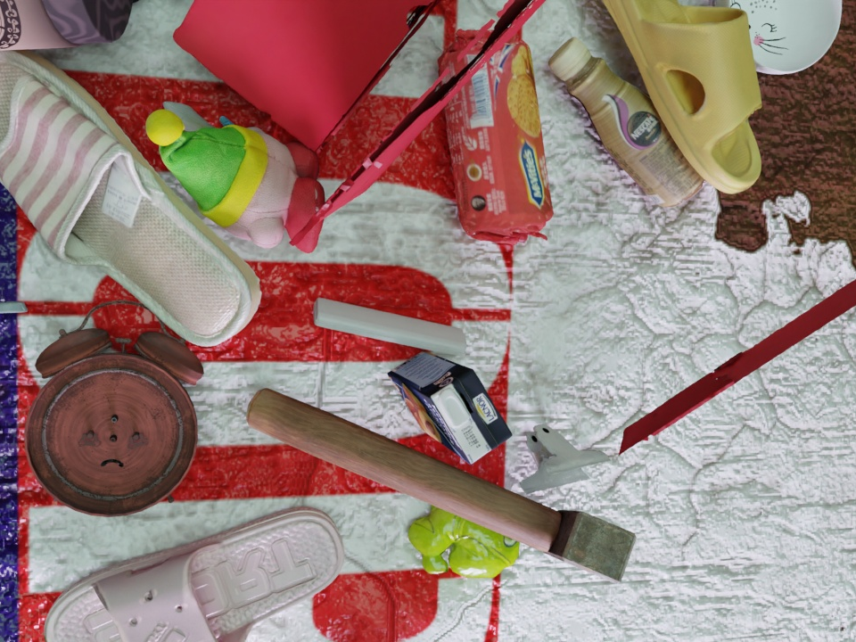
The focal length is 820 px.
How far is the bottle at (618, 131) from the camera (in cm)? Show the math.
Edges: (568, 39), (684, 204)
Physical size parallel to the image plane ~ 17.2 cm
Size in the image = sqrt((684 - 568)**2 + (204 - 39)**2) = 202 px
Distance = focal length * physical size / size in the image = 820 * 17.2 / 202 = 69.8 cm
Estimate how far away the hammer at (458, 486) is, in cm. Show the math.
Edges: (249, 407), (627, 557)
Physical size parallel to the image plane ~ 31.9 cm
Size in the image = sqrt((627 - 249)**2 + (557 - 407)**2) = 407 px
Distance = focal length * physical size / size in the image = 820 * 31.9 / 407 = 64.3 cm
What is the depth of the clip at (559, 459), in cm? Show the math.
Edges: (520, 486), (610, 456)
Physical size parallel to the image plane ~ 8.2 cm
Size in the image = sqrt((610 - 520)**2 + (486 - 456)**2) = 95 px
Distance = focal length * physical size / size in the image = 820 * 8.2 / 95 = 70.8 cm
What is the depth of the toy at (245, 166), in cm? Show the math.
Edges: (147, 134), (324, 199)
Physical size parallel to the image plane ~ 13.9 cm
Size in the image = sqrt((324 - 147)**2 + (199 - 134)**2) = 189 px
Distance = focal length * physical size / size in the image = 820 * 13.9 / 189 = 60.3 cm
